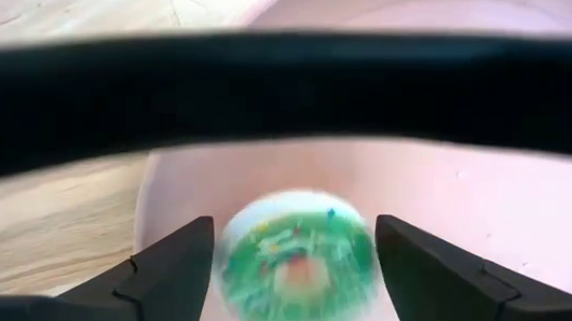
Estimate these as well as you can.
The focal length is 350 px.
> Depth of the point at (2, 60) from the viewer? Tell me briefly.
It's roughly 110 millimetres from the lens.
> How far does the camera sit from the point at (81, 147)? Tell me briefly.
Roughly 118 millimetres.
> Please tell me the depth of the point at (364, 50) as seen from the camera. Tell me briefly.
The point at (364, 50) sits about 112 millimetres away.
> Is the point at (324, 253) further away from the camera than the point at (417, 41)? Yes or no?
No
